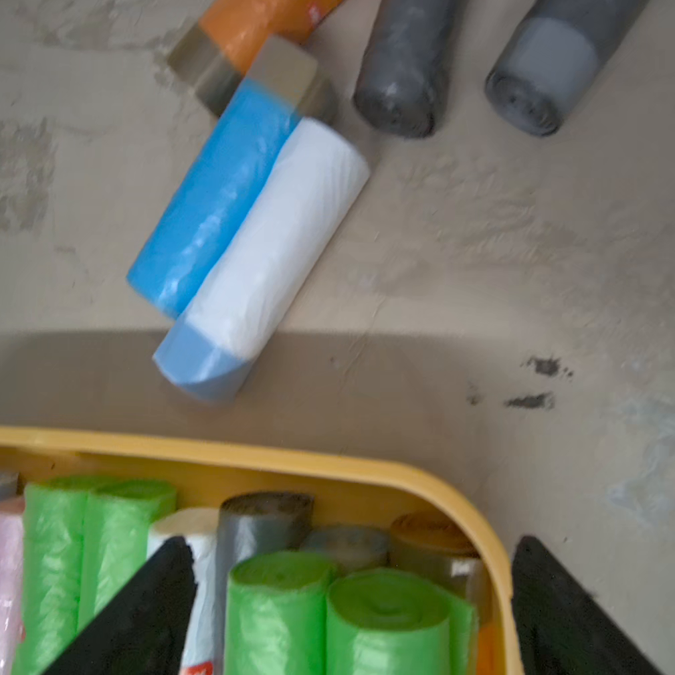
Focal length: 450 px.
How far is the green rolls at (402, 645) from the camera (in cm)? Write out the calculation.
Actual size ≈ 4.4 cm
Edges: (326, 645), (449, 645)
Apparent size = 449 − 326 = 123 px
Distance from the camera = focal length × actual size ÷ apparent size = 450 × 4.4 ÷ 123 = 16.1 cm
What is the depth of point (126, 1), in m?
0.327
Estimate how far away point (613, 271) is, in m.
0.230
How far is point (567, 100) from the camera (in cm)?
21.0
